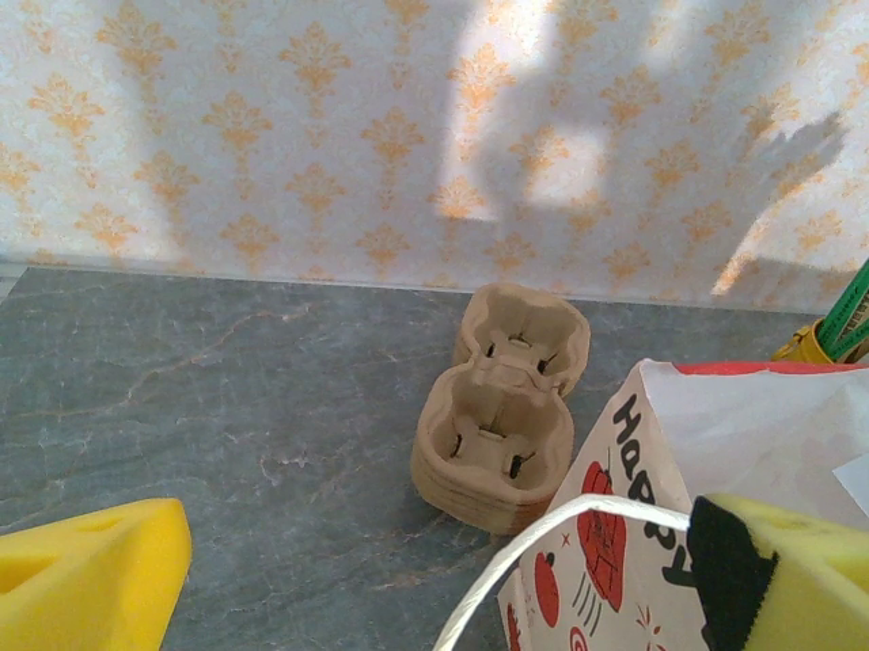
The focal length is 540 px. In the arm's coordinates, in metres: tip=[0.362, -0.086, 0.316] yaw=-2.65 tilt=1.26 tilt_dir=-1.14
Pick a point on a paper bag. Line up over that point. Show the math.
Paper bag: pixel (765, 433)
Where the gripper would land: below the image
Gap right in the image ≈ 0.155 m
Gap up in the image ≈ 0.088 m
Image right, in the arm's axes = (cos(yaw), sin(yaw)) = (cos(-2.65), sin(-2.65)) = (-0.882, -0.472)
Image up, in the arm's axes = (-sin(yaw), cos(yaw)) = (0.472, -0.882)
Move = gap right · image right + gap up · image up = 0.155 · (-0.882, -0.472) + 0.088 · (0.472, -0.882) = (-0.095, -0.151) m
Goal = tip + move = (0.362, -0.086) + (-0.095, -0.151) = (0.267, -0.237) m
Distance to move = √((-0.095)² + (-0.151)²) = 0.178 m
Lined up before moving (within 0.02 m)? 0.178 ≥ 0.02, so no
